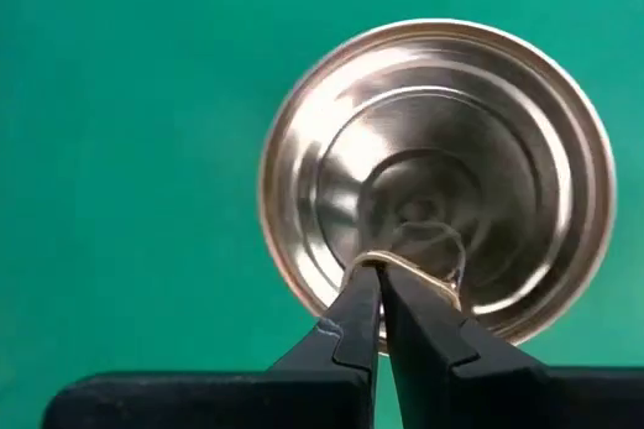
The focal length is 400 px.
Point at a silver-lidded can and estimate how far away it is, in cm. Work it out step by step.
Location: (439, 127)
Edges: (264, 149), (614, 200)
Apparent size = √((614 − 264)² + (200 − 149)²) = 354 px
Physical size ≈ 10.8 cm
Distance = focal length × physical size ÷ apparent size = 400 × 10.8 ÷ 354 = 12.2 cm
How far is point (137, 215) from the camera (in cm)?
17.7
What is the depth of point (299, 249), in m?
0.128
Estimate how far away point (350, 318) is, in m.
0.074
